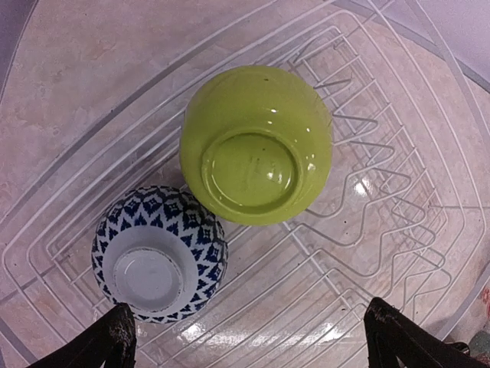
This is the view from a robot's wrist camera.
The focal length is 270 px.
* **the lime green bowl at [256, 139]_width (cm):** 9.2
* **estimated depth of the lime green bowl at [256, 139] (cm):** 14.4
